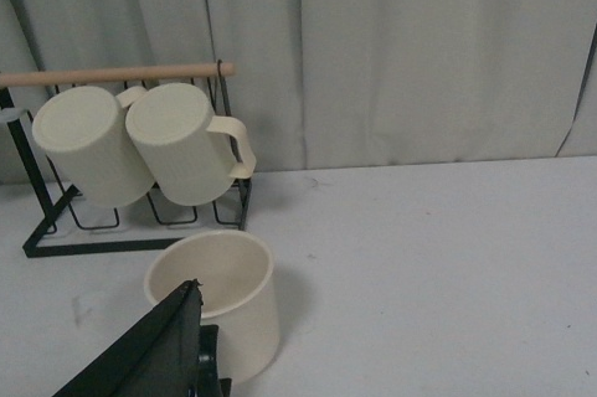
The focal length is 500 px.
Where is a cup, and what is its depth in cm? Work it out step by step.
Position in the image: (231, 262)
Endpoints: (179, 242), (277, 347)
Apparent size = √((277 - 179)² + (347 - 242)²) = 144 px
Physical size ≈ 11.4 cm
Distance = focal length × physical size / apparent size = 500 × 11.4 / 144 = 39.6 cm
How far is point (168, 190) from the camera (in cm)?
47.1
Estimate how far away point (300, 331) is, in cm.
42.3
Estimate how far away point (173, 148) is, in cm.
42.1
